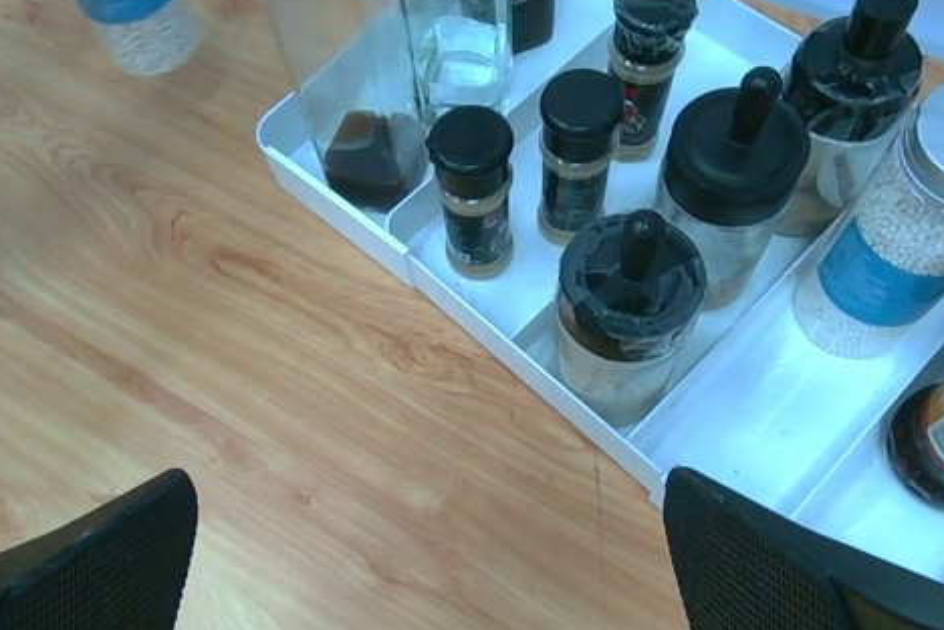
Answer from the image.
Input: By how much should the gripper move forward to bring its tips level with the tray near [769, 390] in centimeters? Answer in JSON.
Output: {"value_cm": 19.0}
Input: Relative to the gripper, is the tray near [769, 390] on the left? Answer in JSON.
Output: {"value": false}
